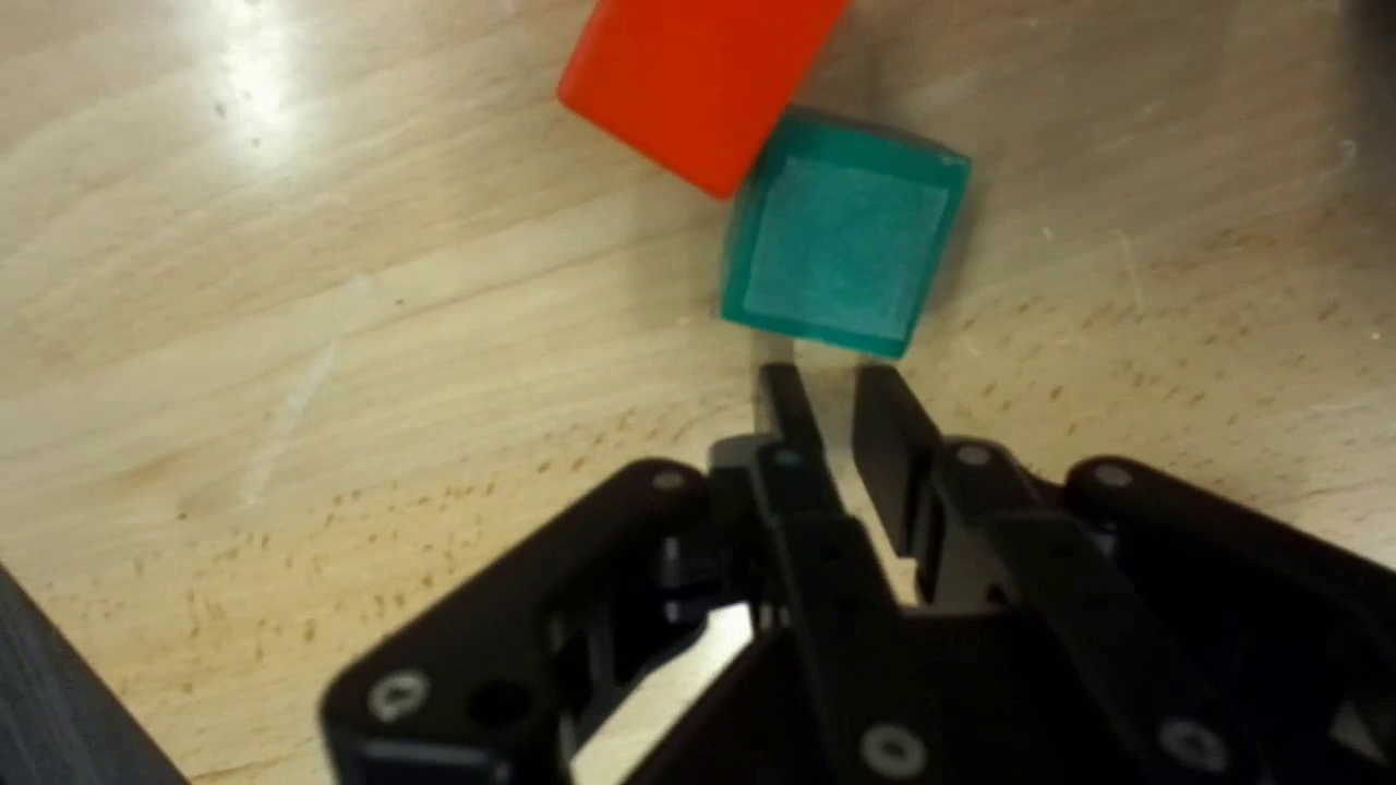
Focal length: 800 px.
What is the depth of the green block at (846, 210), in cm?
12.4
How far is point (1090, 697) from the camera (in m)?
0.072
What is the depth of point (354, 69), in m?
0.137
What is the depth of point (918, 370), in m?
0.160
